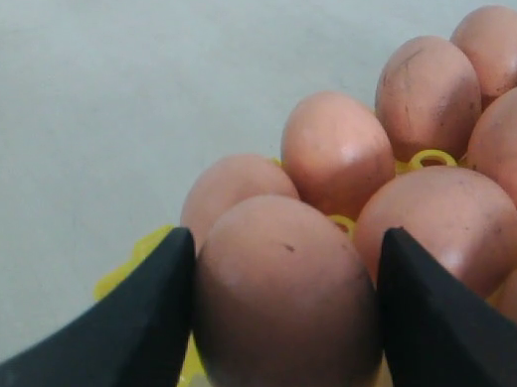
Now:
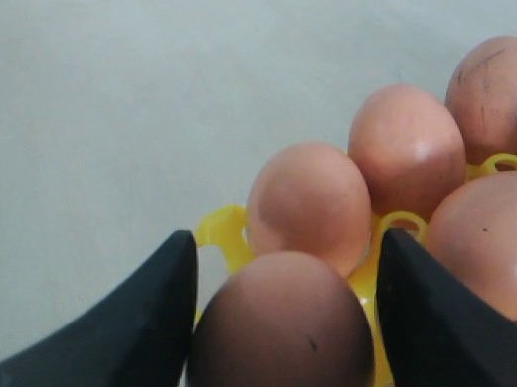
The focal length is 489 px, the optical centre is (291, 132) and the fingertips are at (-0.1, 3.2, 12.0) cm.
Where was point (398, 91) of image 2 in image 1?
[323, 97]
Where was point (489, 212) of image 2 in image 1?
[405, 209]
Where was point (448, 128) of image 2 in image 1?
[372, 130]
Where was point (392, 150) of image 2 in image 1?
[319, 155]
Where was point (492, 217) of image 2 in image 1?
[408, 214]
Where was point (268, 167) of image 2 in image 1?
[199, 181]
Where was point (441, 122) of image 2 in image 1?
[365, 125]
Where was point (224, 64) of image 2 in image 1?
[167, 82]
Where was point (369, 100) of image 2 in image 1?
[296, 108]
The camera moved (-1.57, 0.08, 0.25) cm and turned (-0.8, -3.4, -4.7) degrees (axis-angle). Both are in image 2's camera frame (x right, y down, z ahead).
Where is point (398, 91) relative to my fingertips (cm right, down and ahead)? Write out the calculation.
In image 1: (323, 97)
Lens distortion: small
With the camera's turn undone = (323, 97) rotated by (0.8, 3.4, 4.7) degrees = (355, 94)
Parallax in x = 355 - 398 = -43 px
Pixels from centre = 355 - 291 = 64 px
Depth = (focal length * move right - pixels from centre * move ahead) / parallax = (489 * (-1.57) - 64 * 0.25) / (-43) = (-767.73 - 16) / (-43) = -783.73 / (-43) = 18.2 cm
Right of the camera = (x - centre x) * depth / focal length = (398 - 291) * 18.2 / 489 = 4.0 cm
Down from the camera = (y - centre y) * depth / focal length = (91 - 132) * 18.2 / 489 = -1.5 cm
Offset = (right, down, depth) - fingertips = (4.0, -1.5, 18.2) - (-0.1, 3.2, 12.0) = (4.1, -4.7, 6.2) cm
Between the fingers? no
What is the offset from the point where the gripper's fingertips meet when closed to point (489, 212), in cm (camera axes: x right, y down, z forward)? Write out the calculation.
In image 1: (405, 209)
Lens distortion: small
With the camera's turn undone = (405, 209) rotated by (0.8, 3.4, 4.7) degrees = (429, 214)
Parallax in x = 429 - 489 = -60 px
Pixels from centre = 429 - 291 = 138 px
Depth = (focal length * move right - pixels from centre * move ahead) / parallax = (489 * (-1.57) - 138 * 0.25) / (-60) = (-767.73 - 34.5) / (-60) = -802.23 / (-60) = 13.4 cm
Right of the camera = (x - centre x) * depth / focal length = (489 - 291) * 13.4 / 489 = 5.4 cm
Down from the camera = (y - centre y) * depth / focal length = (212 - 132) * 13.4 / 489 = 2.2 cm
Offset = (right, down, depth) - fingertips = (5.4, 2.2, 13.4) - (-0.1, 3.2, 12.0) = (5.5, -1.0, 1.4) cm
Between the fingers? no
